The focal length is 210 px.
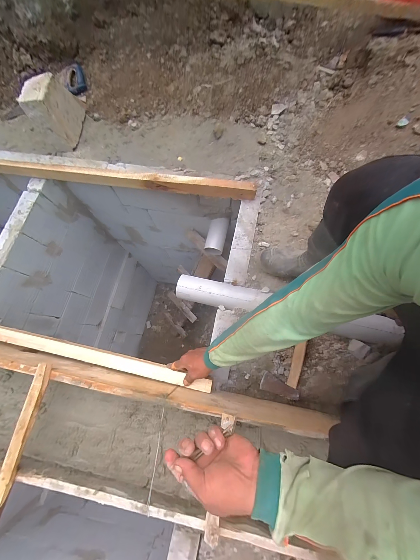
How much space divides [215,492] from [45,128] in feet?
4.08

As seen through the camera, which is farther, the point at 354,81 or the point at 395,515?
the point at 354,81

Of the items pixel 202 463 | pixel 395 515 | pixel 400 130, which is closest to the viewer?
pixel 395 515

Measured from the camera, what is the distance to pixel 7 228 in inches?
32.80

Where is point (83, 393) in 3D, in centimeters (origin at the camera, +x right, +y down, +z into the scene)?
(-34.2, 30.6, 57.2)

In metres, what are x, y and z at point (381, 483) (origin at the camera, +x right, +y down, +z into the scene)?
(0.206, 0.244, 0.254)

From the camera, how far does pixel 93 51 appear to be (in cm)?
102.7

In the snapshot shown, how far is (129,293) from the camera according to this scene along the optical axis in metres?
1.75

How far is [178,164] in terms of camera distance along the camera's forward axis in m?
0.91

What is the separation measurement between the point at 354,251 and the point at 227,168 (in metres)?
0.75

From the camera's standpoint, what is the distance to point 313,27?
3.315ft

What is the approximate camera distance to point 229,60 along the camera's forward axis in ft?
3.14

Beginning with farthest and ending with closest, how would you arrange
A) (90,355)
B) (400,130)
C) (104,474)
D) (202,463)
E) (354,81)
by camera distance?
1. (354,81)
2. (400,130)
3. (90,355)
4. (104,474)
5. (202,463)

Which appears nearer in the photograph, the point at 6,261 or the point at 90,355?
the point at 90,355

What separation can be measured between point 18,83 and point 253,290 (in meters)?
1.54

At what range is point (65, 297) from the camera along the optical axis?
44.47 inches

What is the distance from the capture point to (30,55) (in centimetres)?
102.4

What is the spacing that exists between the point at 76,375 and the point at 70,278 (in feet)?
2.48

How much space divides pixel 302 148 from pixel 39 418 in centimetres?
127.6

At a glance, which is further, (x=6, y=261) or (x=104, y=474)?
(x=6, y=261)

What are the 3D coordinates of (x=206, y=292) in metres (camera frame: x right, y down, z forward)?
(-0.012, 0.041, 0.709)

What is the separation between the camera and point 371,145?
2.594 ft

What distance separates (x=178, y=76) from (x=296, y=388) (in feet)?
4.42
